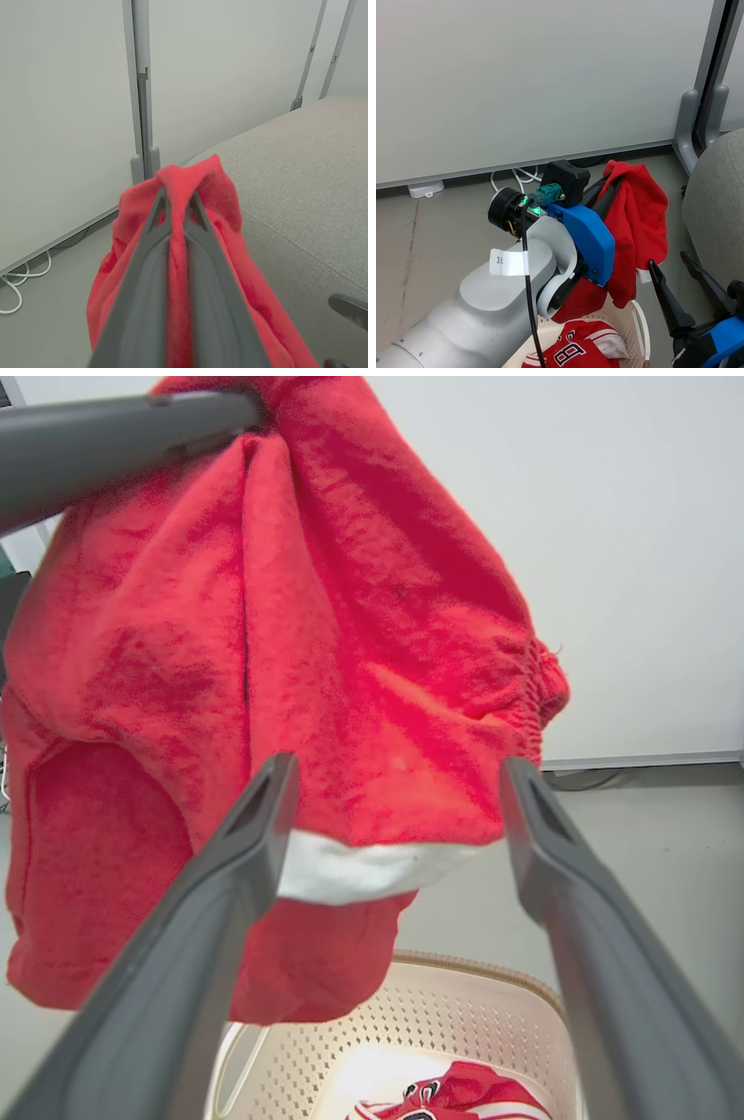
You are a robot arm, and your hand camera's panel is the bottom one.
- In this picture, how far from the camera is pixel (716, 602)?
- About 606 millimeters from the camera.
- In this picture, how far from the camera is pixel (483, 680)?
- About 139 millimeters from the camera.
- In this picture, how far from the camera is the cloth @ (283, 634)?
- About 127 millimeters from the camera.
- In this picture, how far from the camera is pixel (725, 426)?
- About 504 millimeters from the camera.
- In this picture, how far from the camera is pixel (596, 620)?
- About 660 millimeters from the camera.
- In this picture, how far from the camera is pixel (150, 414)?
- About 119 millimeters from the camera.
